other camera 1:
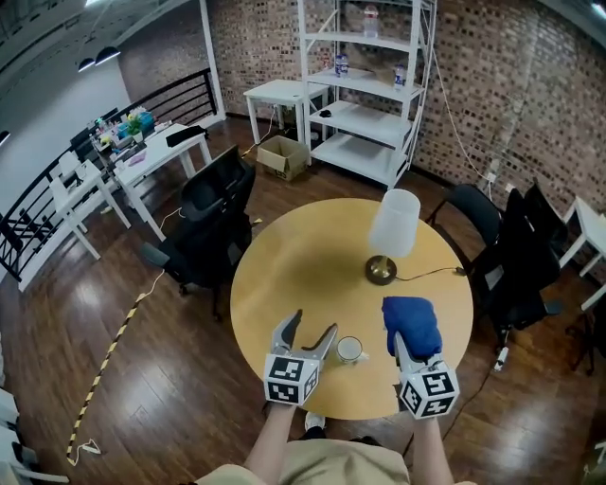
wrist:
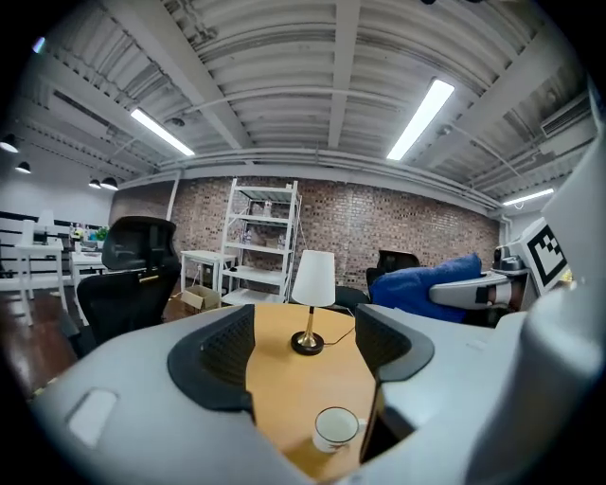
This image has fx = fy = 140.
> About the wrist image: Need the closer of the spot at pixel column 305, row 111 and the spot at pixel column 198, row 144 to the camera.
spot at pixel column 305, row 111
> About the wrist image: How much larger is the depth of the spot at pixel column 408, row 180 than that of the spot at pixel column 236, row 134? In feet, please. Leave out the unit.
1.6
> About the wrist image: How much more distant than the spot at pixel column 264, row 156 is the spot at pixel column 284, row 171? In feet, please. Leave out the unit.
1.1
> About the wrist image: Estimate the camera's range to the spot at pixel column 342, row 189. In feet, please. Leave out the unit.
8.1
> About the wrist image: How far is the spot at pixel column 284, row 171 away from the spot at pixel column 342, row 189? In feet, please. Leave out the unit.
3.6
